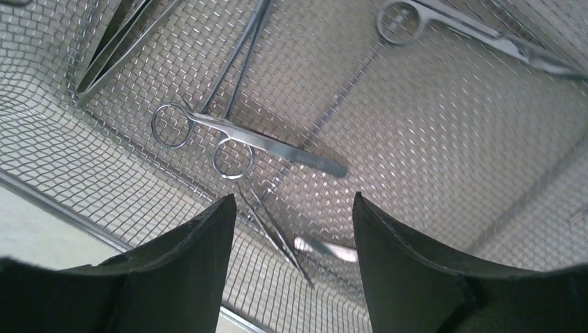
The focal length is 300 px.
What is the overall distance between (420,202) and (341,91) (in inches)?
3.84

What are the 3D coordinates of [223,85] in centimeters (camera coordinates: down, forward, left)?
(-5.2, 19.4, 4.7)

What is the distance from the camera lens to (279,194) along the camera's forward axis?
21.6cm

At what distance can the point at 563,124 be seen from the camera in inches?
7.63

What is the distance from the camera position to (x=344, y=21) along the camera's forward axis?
0.179 metres

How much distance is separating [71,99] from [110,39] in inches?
2.05

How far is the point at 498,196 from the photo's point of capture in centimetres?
21.1

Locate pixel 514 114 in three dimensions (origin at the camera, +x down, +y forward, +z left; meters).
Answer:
(-0.034, 0.193, -0.142)

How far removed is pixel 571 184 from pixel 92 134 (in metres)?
0.336

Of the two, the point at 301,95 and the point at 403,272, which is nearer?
the point at 403,272

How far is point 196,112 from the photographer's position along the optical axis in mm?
199

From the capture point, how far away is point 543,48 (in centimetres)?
18.0

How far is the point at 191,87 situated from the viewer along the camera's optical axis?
19.4cm

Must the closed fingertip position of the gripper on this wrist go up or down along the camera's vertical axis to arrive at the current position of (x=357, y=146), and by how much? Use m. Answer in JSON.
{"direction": "up", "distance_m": 0.030}

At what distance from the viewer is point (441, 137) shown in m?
0.199

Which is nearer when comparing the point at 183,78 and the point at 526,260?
the point at 183,78

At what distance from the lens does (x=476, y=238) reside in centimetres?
22.2

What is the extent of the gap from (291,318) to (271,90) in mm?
149

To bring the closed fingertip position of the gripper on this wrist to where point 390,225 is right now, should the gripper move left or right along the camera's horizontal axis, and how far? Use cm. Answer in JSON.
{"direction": "right", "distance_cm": 3.3}

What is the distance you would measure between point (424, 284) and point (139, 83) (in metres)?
0.201

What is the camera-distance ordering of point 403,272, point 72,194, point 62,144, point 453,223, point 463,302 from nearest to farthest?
point 463,302, point 403,272, point 72,194, point 62,144, point 453,223

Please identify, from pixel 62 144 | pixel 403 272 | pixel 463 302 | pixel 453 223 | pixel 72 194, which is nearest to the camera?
pixel 463 302

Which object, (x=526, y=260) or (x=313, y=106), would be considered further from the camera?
(x=526, y=260)

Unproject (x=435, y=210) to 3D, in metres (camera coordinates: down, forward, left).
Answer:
(0.032, 0.216, -0.101)

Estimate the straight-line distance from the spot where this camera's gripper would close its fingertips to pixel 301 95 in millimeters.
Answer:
77

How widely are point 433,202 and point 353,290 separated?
93mm

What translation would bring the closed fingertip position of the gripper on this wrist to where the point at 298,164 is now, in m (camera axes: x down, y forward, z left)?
(-0.019, 0.059, -0.003)
